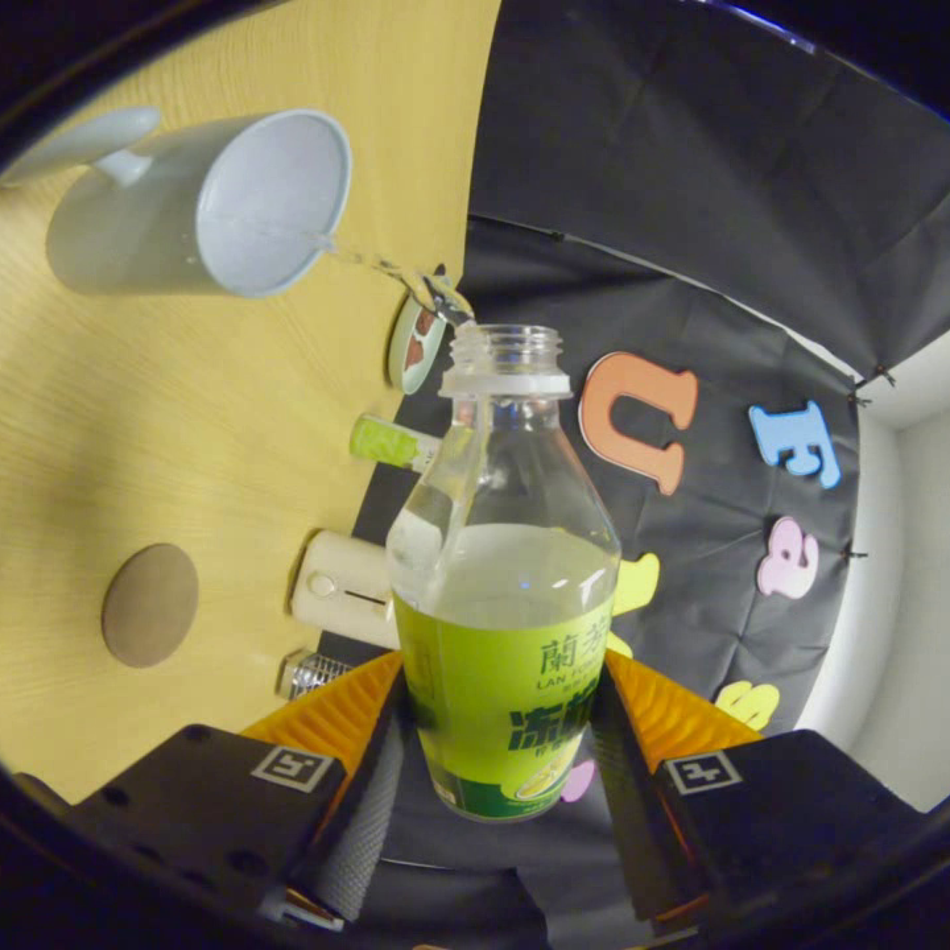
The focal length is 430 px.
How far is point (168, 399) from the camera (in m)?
0.210
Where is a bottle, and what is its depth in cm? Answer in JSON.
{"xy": [504, 581], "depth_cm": 9.2}
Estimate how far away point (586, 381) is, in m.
0.848
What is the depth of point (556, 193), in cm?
76.2
